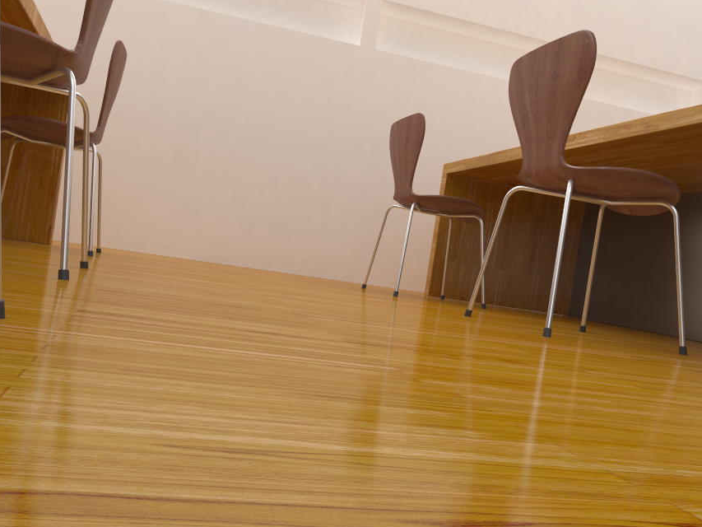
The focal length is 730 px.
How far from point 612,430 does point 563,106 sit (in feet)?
4.21

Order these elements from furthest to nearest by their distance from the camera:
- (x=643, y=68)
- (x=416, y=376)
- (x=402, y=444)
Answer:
(x=643, y=68) > (x=416, y=376) > (x=402, y=444)

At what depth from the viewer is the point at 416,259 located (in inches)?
153

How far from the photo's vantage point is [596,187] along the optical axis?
1.72 m

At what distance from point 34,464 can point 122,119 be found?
341cm

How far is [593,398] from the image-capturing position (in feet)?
2.34

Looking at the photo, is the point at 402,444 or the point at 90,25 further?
the point at 90,25

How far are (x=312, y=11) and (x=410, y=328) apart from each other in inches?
120

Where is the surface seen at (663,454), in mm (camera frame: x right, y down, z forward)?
(208, 127, 484)

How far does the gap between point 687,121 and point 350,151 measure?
213cm

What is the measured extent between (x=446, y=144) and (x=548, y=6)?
3.21ft

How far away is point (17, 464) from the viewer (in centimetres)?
28

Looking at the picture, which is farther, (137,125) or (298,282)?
(137,125)

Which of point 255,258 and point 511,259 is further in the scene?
point 255,258

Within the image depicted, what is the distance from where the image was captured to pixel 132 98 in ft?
11.4

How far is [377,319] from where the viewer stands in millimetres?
1365

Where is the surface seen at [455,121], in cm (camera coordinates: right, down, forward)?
(56, -76, 392)

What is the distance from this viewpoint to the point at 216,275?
87.1 inches

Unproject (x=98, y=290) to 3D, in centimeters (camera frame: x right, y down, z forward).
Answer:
(-38, 4, 109)

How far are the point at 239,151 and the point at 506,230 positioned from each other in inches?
53.2

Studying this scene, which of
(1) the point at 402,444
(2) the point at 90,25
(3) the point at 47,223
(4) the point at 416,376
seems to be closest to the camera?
(1) the point at 402,444

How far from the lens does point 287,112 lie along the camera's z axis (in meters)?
3.68

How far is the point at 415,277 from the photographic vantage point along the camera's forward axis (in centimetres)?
389
